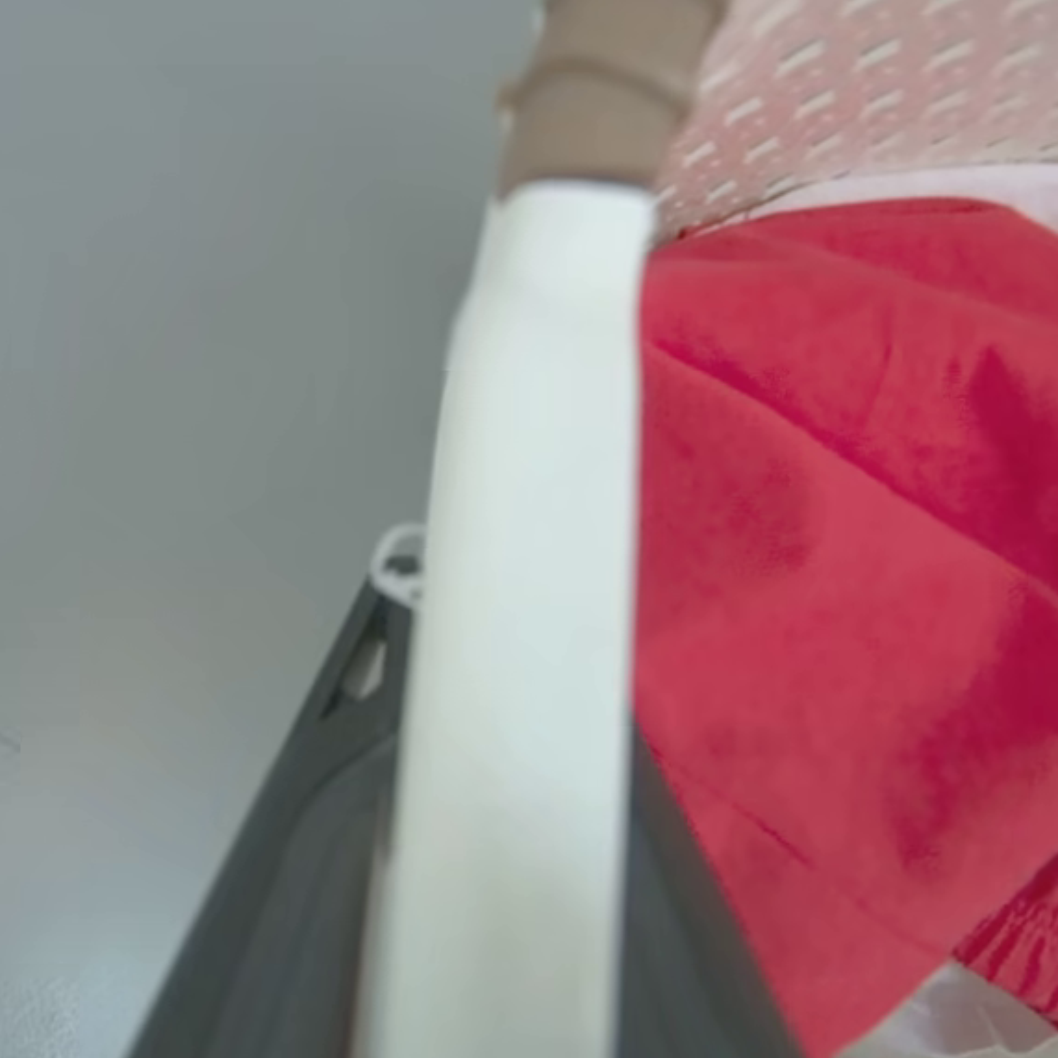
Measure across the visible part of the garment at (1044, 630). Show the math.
Real size: about 14.0 cm
Edges: (1035, 1008), (1057, 169)
Size in the image = sqrt((1057 - 1035)^2 + (1008 - 169)^2) = 839 px
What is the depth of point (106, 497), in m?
0.18
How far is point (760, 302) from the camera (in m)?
0.12
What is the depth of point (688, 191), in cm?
14.4
